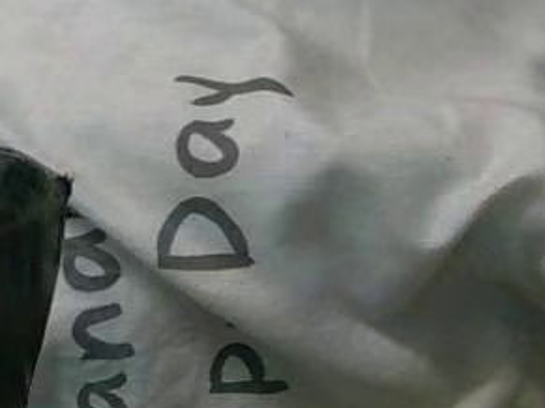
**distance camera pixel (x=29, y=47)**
I'd estimate 21.4 cm.

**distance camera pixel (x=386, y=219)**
I'd estimate 17.4 cm.

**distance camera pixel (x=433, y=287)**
I'd estimate 18.3 cm.

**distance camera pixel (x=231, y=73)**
I'd estimate 19.7 cm.

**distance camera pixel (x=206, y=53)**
I'd estimate 20.5 cm.

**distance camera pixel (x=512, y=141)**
I'd estimate 17.7 cm.

